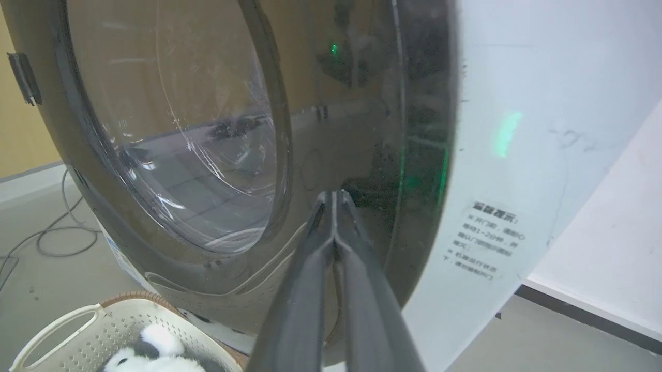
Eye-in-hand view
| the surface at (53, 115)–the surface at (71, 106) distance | 26 mm |
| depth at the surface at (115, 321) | 400 mm |
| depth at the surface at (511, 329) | 612 mm |
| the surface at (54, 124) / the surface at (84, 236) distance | 554 mm |
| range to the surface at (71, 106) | 293 mm |
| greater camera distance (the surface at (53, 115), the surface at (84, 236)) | the surface at (84, 236) |
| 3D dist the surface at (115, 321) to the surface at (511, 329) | 838 mm |
